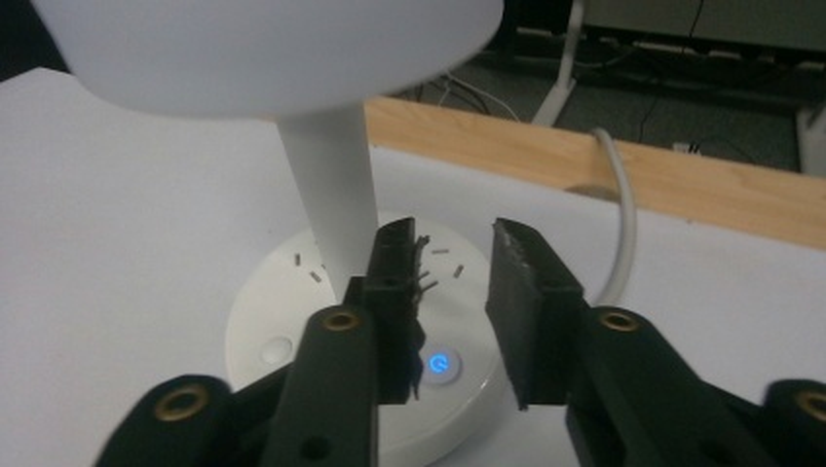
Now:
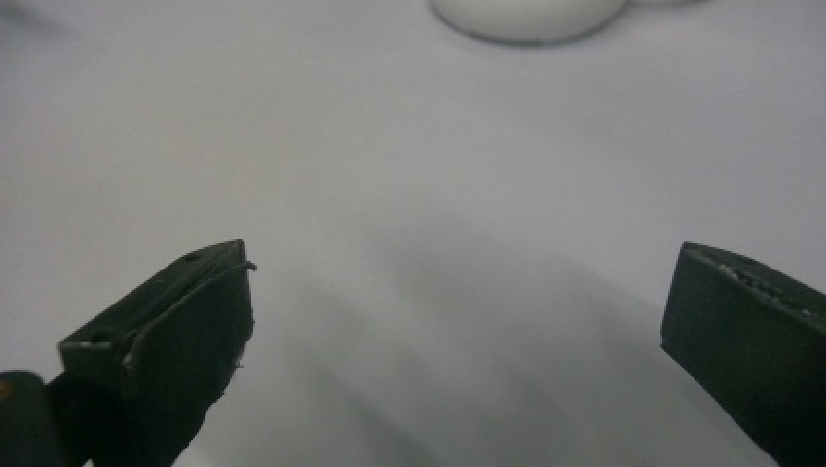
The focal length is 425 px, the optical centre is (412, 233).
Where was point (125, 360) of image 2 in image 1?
on the gripper
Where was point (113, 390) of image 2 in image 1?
on the gripper
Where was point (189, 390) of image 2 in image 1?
on the gripper
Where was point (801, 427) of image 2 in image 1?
on the gripper
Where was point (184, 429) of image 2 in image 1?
on the gripper
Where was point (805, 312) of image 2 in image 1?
on the gripper
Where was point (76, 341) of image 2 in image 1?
on the gripper
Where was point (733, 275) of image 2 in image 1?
on the gripper
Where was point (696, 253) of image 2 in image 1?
on the gripper
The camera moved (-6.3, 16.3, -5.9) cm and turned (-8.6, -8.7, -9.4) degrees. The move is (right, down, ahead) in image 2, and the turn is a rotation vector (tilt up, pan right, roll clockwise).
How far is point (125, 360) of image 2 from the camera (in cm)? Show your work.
Match in image 1: it moves with the camera, so can't triangulate
Depth by eye ≈ 5.5 cm
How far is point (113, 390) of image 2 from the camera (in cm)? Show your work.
Match in image 1: it moves with the camera, so can't triangulate
Depth by eye ≈ 5.5 cm
